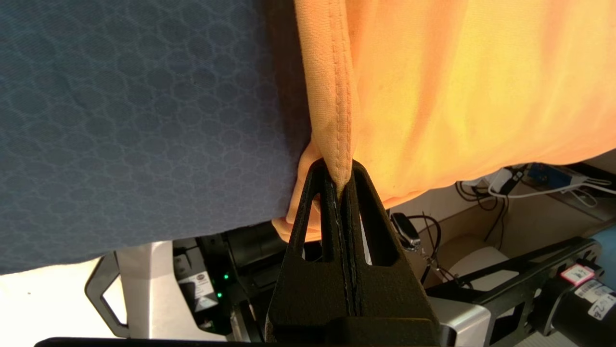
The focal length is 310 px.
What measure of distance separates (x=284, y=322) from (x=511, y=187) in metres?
1.283

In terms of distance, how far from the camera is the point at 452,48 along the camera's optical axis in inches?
4.78

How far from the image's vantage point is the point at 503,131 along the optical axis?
176 mm

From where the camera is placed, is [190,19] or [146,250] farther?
[146,250]

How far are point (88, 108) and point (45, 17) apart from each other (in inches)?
0.91

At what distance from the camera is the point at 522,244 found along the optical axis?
116.8 cm

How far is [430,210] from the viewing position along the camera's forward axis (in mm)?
1088

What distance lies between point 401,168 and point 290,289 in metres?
0.100

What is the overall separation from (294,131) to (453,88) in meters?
0.076

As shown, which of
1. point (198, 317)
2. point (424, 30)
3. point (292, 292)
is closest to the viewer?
point (292, 292)

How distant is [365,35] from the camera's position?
10.4cm

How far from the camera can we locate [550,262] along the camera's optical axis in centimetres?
37.7

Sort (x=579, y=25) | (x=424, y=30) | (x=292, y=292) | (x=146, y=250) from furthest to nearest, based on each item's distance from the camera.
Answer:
(x=146, y=250) → (x=579, y=25) → (x=424, y=30) → (x=292, y=292)

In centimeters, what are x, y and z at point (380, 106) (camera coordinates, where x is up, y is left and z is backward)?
(2.9, -3.0, -12.4)

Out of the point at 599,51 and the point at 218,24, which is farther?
the point at 599,51

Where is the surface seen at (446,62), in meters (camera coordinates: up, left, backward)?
(0.047, -0.056, -0.124)

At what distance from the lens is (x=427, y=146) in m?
0.154

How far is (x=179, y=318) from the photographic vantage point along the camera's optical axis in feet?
1.850

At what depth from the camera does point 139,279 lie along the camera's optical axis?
0.499 metres

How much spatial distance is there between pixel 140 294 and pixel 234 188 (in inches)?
19.31

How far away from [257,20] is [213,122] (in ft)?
0.117

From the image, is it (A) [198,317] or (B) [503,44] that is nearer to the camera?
(B) [503,44]

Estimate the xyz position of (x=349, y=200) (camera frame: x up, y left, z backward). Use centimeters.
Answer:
(-0.7, -1.4, -10.0)
